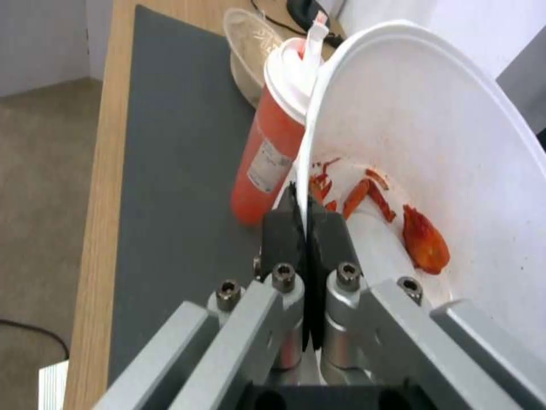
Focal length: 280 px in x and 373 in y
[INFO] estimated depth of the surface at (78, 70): 1288mm
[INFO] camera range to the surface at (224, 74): 563mm
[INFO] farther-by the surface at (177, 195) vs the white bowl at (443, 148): 186mm
